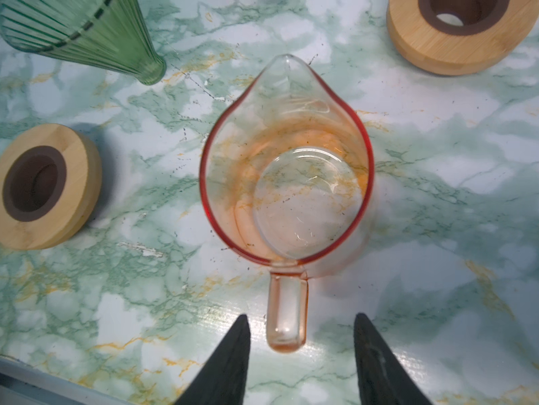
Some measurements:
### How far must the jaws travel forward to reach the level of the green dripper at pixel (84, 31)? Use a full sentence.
To be level with the green dripper at pixel (84, 31), the gripper must still advance 4.0 inches.

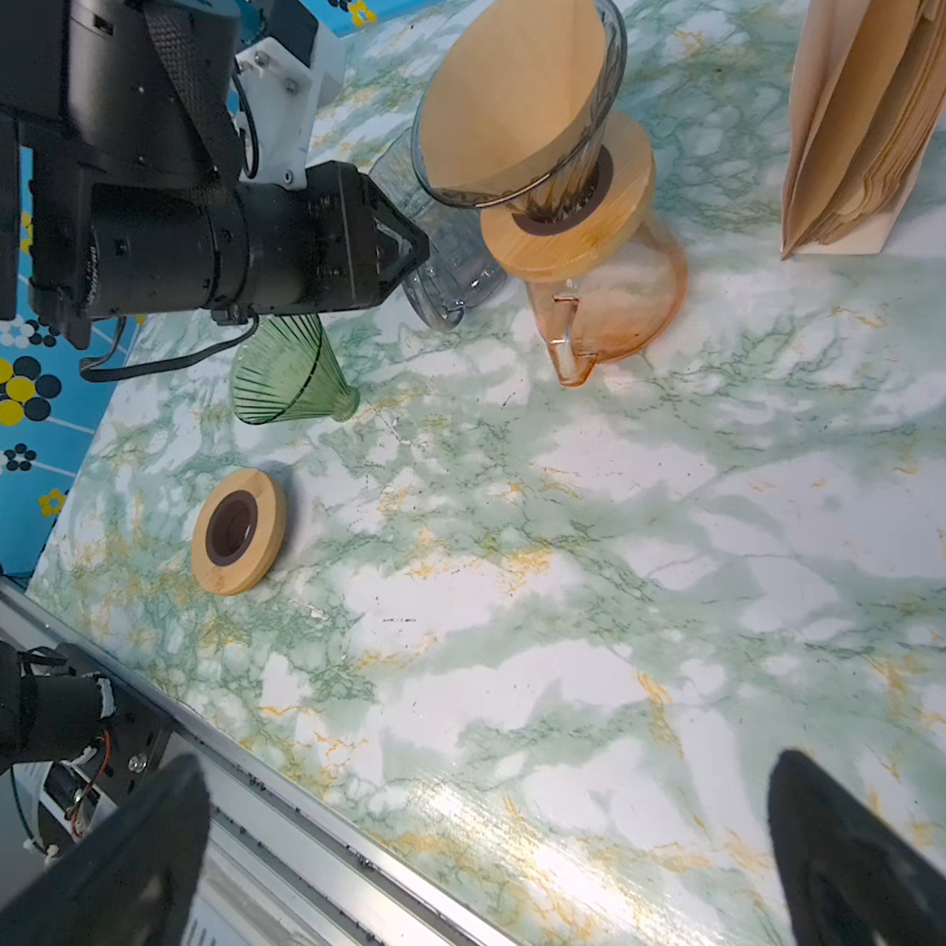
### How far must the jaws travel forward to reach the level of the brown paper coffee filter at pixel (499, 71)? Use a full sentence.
To be level with the brown paper coffee filter at pixel (499, 71), the gripper must still advance 10.9 inches.

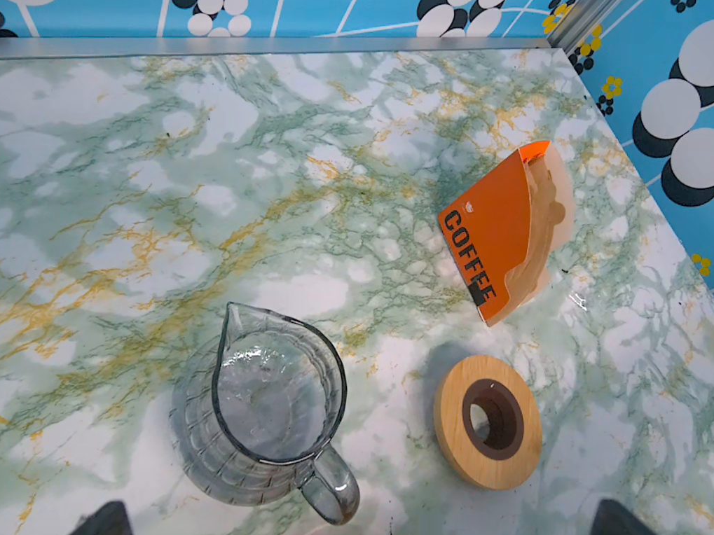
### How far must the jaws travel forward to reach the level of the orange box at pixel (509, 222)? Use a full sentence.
To be level with the orange box at pixel (509, 222), the gripper must still advance 12.6 inches.

